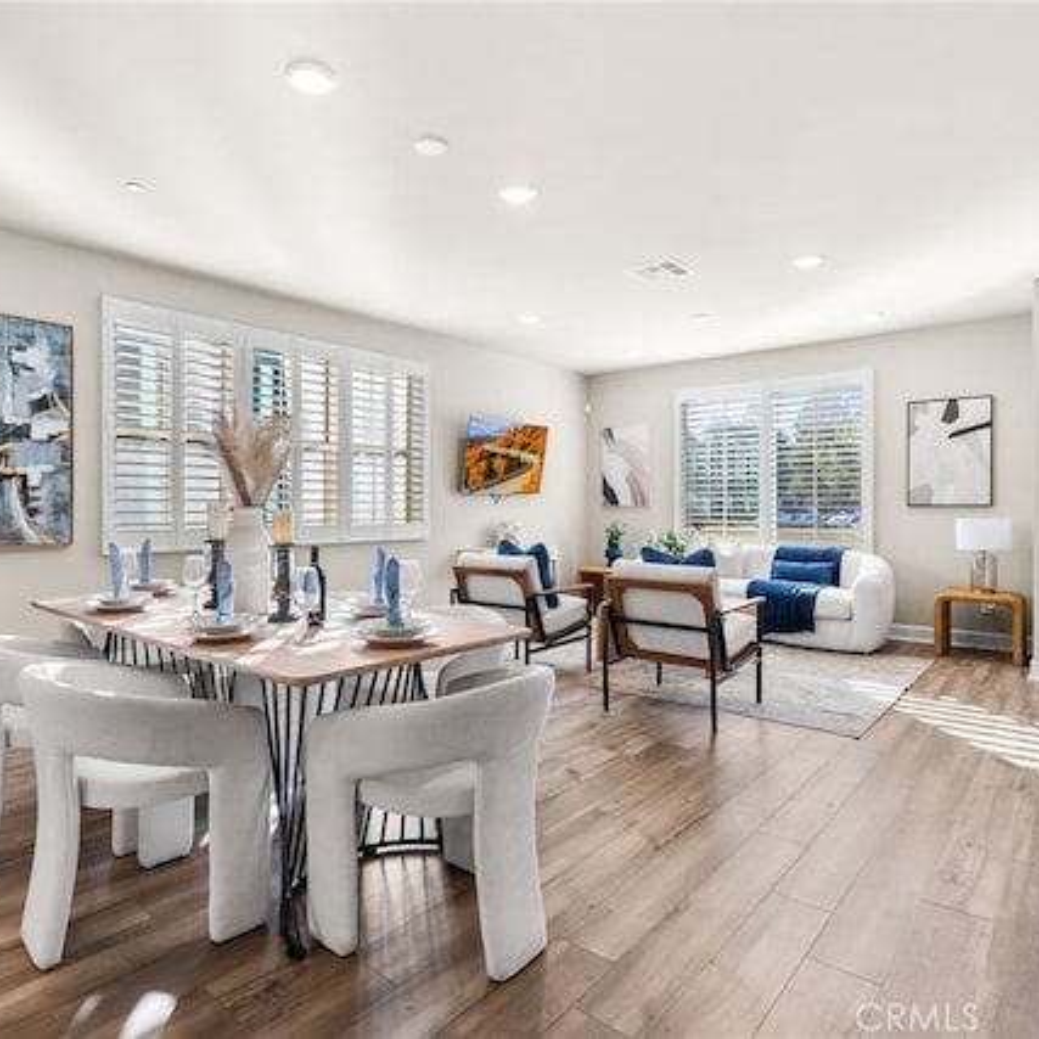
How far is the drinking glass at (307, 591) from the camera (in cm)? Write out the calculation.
Endpoints: (309, 565), (310, 623)
Physical span ≈ 20.1 cm
Span in the image = √((310 − 309)² + (623 − 565)²) = 58 px
Focal length ≈ 720 px
Distance = focal length × physical span ÷ span in the image = 720 × 20.1 ÷ 58 = 249.5 cm
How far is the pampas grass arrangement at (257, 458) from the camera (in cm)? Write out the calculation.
Endpoints: (252, 417), (252, 507)
Physical span ≈ 32.1 cm
Span in the image = 507 − 417 = 90 px
Distance = focal length × physical span ÷ span in the image = 720 × 32.1 ÷ 90 = 256.8 cm
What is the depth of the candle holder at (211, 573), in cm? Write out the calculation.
Endpoints: (215, 538), (209, 609)
Physical span ≈ 25.6 cm
Span in the image = √((215 − 209)² + (609 − 538)²) = 71 px
Distance = focal length × physical span ÷ span in the image = 720 × 25.6 ÷ 71 = 259.6 cm
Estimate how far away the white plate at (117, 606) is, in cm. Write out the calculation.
Endpoints: (90, 606), (146, 604)
Physical span ≈ 20.8 cm
Span in the image = √((146 − 90)² + (606 − 604)²) = 56 px
Distance = focal length × physical span ÷ span in the image = 720 × 20.8 ÷ 56 = 267.4 cm
